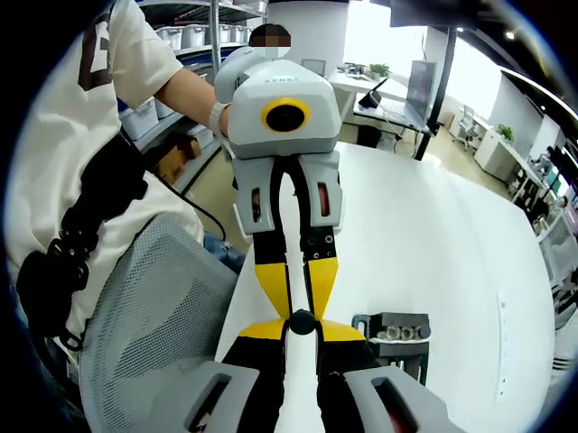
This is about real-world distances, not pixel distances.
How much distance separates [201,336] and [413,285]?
0.36 m

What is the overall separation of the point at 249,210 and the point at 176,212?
16.0 cm

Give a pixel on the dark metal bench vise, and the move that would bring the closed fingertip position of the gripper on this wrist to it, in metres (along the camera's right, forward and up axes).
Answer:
(395, 331), offset (0.121, 0.069, -0.071)

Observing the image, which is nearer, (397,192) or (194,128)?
(397,192)

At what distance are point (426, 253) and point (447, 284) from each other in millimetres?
79

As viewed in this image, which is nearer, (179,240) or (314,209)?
(314,209)

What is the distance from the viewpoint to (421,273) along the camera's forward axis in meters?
0.29

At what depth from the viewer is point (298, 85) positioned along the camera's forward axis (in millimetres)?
79

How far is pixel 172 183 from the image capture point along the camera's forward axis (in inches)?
50.84

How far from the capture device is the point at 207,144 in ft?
5.42

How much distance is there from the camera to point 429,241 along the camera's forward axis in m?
0.33

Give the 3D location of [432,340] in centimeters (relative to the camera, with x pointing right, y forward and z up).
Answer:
(22.4, 21.6, -18.7)

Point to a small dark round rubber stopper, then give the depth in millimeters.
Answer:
(300, 321), 117 millimeters

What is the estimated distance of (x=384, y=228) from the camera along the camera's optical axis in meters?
0.35

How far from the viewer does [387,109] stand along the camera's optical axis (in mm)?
539

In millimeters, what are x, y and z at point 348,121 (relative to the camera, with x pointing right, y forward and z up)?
(733, 2371, 1539)

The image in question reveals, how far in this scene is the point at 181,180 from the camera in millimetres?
1350

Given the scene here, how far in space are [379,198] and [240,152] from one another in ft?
1.18

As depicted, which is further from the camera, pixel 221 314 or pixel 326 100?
pixel 221 314
